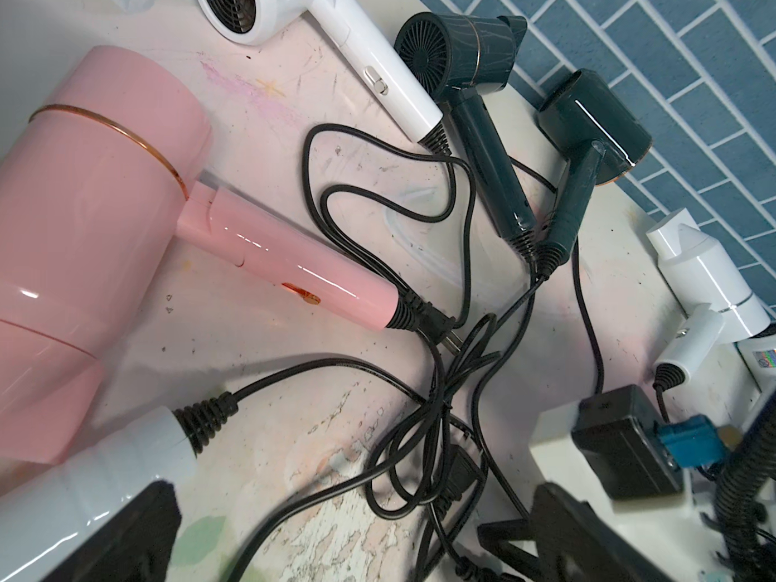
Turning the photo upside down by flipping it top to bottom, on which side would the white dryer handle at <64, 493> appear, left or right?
left
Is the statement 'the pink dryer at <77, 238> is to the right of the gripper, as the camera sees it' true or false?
false
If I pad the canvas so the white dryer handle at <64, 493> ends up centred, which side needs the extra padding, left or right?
left
